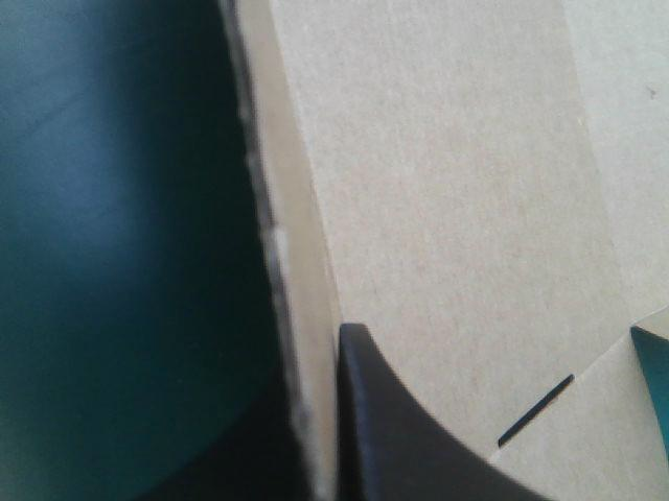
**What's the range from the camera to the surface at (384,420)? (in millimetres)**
Roughly 77 mm.

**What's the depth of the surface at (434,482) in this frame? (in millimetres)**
About 61 mm from the camera.

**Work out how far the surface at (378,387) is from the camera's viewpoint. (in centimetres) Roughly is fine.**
It's 9 cm away.

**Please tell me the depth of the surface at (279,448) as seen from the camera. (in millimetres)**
It's 70 mm away.

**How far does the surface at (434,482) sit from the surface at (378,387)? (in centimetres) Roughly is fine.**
~3 cm

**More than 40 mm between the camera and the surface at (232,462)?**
Yes.

